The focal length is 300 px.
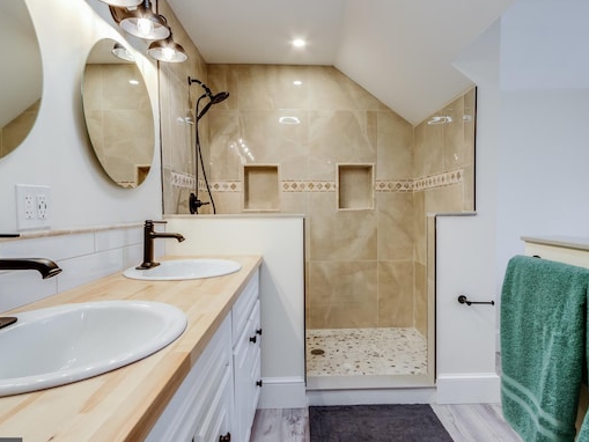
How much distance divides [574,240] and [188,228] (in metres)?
1.65

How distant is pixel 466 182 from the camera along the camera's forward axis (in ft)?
5.77

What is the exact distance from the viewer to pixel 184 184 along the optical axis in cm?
209

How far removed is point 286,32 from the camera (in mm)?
2160

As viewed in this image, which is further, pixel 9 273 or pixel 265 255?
pixel 265 255

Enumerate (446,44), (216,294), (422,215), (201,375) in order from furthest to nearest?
(422,215) → (446,44) → (216,294) → (201,375)

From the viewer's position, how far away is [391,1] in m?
1.60

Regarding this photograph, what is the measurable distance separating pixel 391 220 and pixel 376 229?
6.3 inches

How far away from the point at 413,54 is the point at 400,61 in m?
0.15

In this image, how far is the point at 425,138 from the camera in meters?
2.38

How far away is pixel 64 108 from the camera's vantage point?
40.5 inches

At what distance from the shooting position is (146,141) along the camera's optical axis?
1543 mm

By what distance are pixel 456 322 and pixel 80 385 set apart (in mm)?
1825

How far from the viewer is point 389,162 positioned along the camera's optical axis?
263 centimetres

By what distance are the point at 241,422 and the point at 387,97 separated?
2438 mm

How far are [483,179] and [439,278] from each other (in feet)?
2.06

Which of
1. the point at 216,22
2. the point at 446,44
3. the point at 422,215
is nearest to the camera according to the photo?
the point at 446,44

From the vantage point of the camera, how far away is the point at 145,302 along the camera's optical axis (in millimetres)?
818

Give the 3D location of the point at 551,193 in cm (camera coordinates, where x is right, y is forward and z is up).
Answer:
(199, 220, 21)

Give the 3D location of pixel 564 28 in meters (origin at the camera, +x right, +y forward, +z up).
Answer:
(1.54, 1.61, 1.10)

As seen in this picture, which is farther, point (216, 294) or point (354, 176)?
point (354, 176)

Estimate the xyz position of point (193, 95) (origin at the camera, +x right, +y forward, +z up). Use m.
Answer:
(-0.73, 2.24, 0.92)
